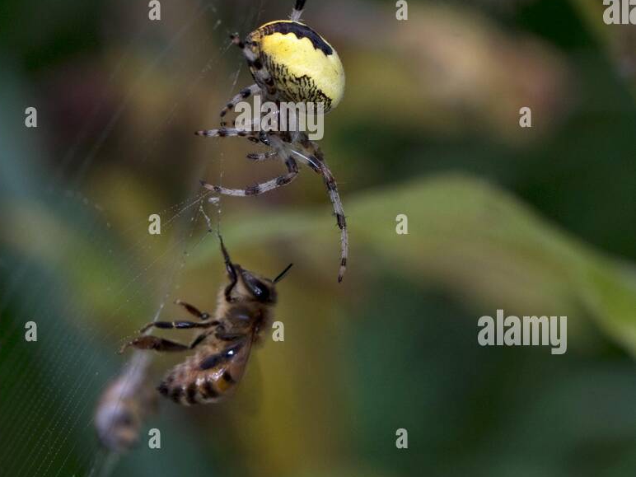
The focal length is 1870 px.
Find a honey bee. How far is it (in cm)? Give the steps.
Pixel: (216, 336)
Edges: (166, 397), (288, 264)
Apparent size = √((288 − 166)² + (397 − 264)²) = 180 px
True size ≈ 1.8 cm
Depth = focal length × true size ÷ apparent size = 1870 × 1.8 ÷ 180 = 18.7 cm
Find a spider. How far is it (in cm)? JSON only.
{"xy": [292, 83], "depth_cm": 17.2}
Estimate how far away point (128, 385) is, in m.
0.186
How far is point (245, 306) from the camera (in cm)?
18.5
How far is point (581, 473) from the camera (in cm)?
27.7
